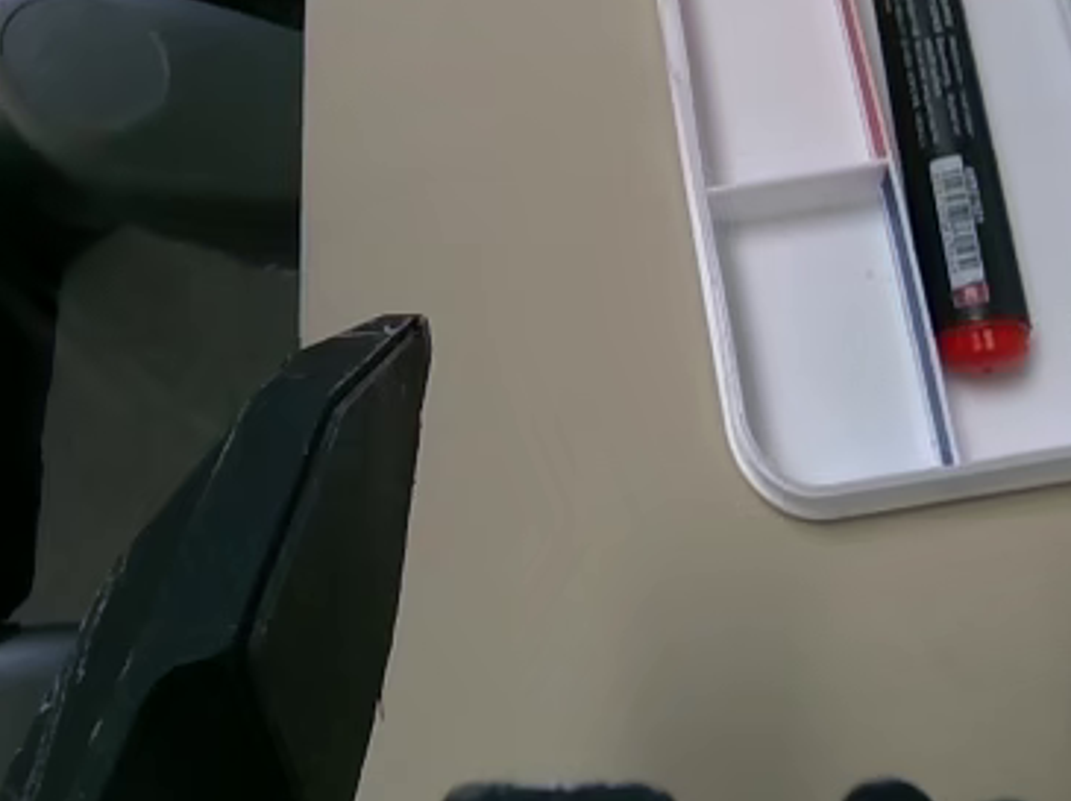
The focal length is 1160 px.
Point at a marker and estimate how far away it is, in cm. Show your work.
Position in the image: (946, 156)
Edges: (890, 104), (979, 85)
Size in pixels = √((979 − 890)² + (104 − 85)²) = 91 px
Physical size ≈ 1.8 cm
Distance from the camera = focal length × physical size ÷ size in pixels = 1160 × 1.8 ÷ 91 = 22.9 cm
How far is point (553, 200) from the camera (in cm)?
24.1
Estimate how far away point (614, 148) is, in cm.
24.4
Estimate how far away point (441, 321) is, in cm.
23.3
